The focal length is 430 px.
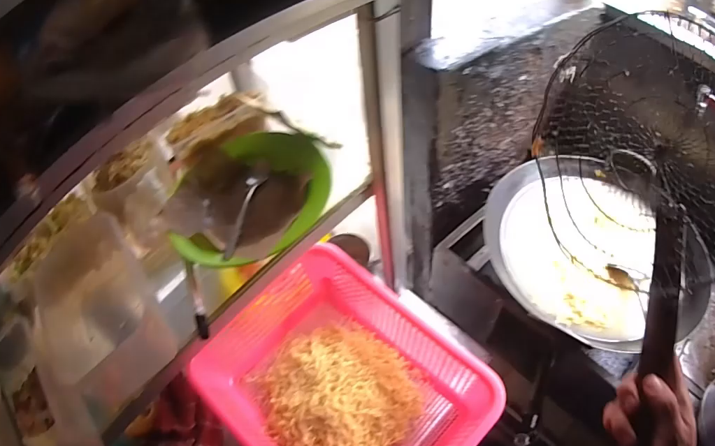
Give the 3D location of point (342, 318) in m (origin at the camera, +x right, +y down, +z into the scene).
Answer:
(-0.026, 0.158, 0.710)

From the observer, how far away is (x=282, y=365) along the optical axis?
2.098 ft

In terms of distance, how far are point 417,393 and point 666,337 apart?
393 millimetres

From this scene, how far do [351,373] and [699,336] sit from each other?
2.276 feet

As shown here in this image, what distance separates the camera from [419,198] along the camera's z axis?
849mm

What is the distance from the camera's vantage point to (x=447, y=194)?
825mm

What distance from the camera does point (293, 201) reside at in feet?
1.775

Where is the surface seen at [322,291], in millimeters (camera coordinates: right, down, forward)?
(-59, 114, 720)

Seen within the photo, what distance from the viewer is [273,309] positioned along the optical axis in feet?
2.197

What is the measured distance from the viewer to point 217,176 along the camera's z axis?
552mm

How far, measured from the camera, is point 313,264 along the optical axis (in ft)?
2.355

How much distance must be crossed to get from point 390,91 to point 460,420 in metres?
0.456

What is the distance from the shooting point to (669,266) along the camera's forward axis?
31.6 centimetres

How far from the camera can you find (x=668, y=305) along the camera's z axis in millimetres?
304

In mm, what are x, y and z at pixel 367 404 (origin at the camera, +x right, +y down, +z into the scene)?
(9, 256, 572)

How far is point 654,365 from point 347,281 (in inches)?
18.35
